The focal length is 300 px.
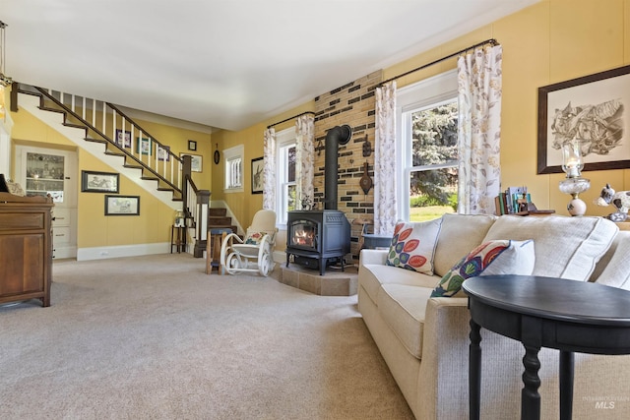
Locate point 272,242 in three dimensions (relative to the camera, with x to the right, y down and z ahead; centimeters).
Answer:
(-63, 48, 447)

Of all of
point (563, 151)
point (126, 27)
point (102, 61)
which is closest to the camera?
point (563, 151)

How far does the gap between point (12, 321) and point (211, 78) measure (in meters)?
3.41

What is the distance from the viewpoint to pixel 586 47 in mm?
2283

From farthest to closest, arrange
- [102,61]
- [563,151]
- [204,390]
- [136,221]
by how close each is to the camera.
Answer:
[136,221] > [102,61] > [563,151] > [204,390]

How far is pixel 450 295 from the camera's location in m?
1.28

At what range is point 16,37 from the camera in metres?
3.26

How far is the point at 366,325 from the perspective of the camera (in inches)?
95.0

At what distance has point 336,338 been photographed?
221 centimetres

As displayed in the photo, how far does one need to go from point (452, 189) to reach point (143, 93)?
15.7ft

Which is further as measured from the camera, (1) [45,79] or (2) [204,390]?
(1) [45,79]

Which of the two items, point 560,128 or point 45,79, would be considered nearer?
point 560,128

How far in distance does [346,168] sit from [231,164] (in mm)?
3877

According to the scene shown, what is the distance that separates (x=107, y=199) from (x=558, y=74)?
694 cm

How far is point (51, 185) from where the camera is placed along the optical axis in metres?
5.72

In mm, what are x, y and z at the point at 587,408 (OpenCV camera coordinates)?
(1037, 758, 1151)

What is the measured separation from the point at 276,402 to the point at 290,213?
2.70 meters

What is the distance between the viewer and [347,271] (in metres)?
3.71

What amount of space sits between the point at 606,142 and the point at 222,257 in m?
4.21

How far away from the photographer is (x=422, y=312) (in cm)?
137

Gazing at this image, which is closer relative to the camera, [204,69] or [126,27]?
[126,27]

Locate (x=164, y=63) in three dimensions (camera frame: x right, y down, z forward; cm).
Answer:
(-188, -184, 378)

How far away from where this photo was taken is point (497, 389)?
115 centimetres
